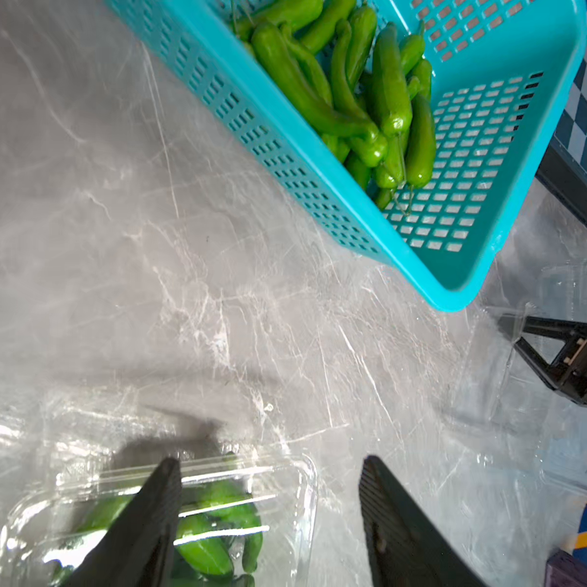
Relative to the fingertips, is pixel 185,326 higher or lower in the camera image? higher
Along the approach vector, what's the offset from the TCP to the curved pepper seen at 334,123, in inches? 7.0 inches
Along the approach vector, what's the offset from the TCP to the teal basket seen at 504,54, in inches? 10.8 inches
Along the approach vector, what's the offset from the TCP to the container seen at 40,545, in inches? 2.0 inches
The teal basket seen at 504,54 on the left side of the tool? no
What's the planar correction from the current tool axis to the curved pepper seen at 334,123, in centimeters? 4.0 centimeters right, then 8.1 centimeters up
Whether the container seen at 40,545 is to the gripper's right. no
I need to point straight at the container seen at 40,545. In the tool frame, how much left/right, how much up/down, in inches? 5.6 inches left, then 5.3 inches down
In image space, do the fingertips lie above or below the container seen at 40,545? above
